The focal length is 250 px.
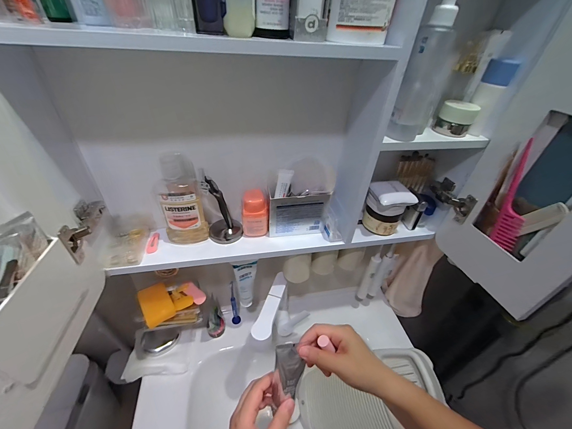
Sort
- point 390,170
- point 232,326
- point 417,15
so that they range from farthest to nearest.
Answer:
point 232,326, point 390,170, point 417,15

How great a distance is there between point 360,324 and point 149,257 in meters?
0.636

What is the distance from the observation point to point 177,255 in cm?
48.0

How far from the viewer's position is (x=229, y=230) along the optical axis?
517mm

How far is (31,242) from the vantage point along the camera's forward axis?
0.283 metres

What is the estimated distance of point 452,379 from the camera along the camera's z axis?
1.019 m

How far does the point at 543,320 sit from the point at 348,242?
0.766m

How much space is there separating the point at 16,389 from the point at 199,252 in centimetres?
28.0

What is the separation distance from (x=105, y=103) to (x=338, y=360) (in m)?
0.523

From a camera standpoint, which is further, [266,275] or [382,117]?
[266,275]

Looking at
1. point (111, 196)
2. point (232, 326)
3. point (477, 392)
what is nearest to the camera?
point (111, 196)

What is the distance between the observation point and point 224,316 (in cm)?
73.3

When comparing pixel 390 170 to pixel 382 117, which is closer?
pixel 382 117

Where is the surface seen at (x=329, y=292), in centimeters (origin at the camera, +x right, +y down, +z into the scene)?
(13.9, 25.0, 80.5)

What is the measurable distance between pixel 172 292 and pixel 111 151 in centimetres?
33.2

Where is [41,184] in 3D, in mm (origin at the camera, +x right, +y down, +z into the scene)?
(-299, -36, 307)

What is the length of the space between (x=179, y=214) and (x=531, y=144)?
568mm

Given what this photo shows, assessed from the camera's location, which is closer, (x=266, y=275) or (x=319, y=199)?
(x=319, y=199)

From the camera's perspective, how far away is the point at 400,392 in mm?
323

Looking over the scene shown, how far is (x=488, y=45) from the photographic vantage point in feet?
1.336

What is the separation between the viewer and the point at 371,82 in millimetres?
378

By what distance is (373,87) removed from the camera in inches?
14.79

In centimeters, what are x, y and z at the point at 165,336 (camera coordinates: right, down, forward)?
(-34.4, 34.8, 71.8)
